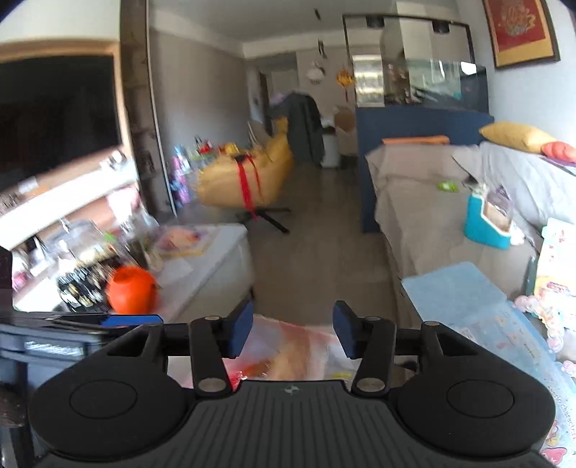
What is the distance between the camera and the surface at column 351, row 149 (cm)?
The surface at column 351, row 149 sits 282.1 centimetres from the camera.
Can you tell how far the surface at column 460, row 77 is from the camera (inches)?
The estimated depth of the surface at column 460, row 77 from the camera is 52.9 inches.
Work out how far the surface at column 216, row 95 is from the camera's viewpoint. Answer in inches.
The z-distance from the camera to the surface at column 216, row 95 is 143.9 inches.
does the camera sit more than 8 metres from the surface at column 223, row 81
no
